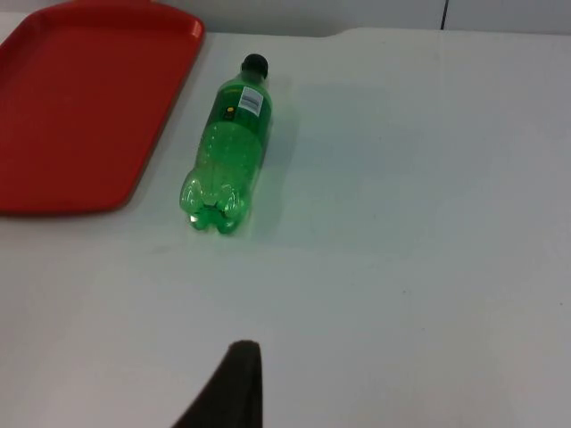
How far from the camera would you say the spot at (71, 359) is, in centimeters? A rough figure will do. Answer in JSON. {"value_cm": 43}
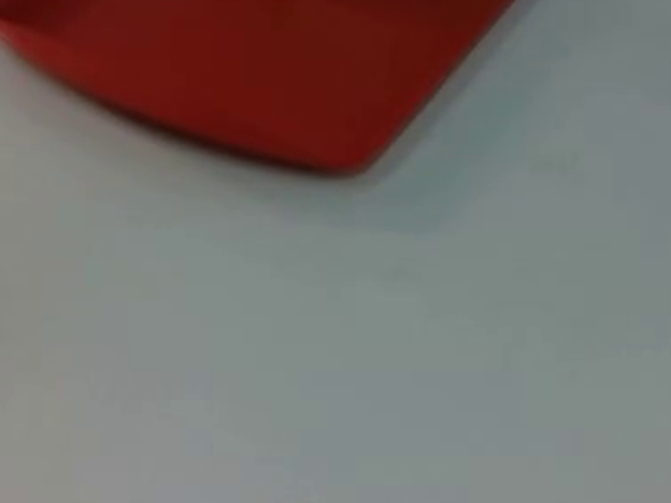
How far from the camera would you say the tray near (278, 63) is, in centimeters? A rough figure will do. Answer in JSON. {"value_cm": 62}
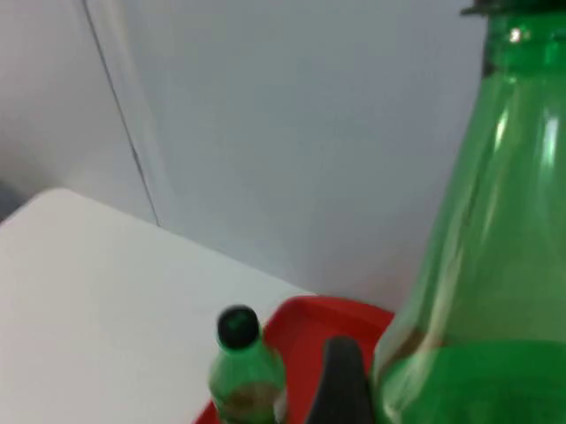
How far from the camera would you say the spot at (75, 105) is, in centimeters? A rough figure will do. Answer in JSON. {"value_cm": 66}
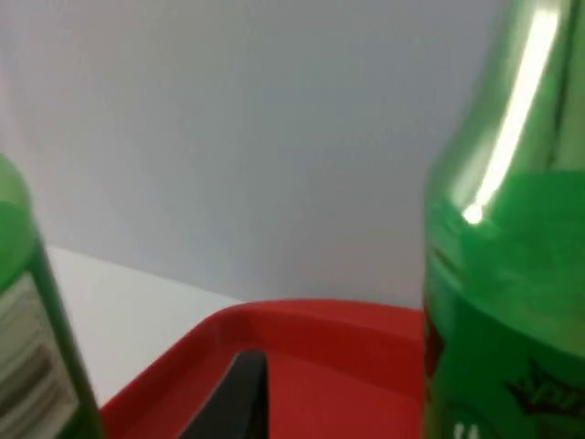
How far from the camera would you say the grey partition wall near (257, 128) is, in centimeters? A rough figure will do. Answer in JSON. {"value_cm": 28}
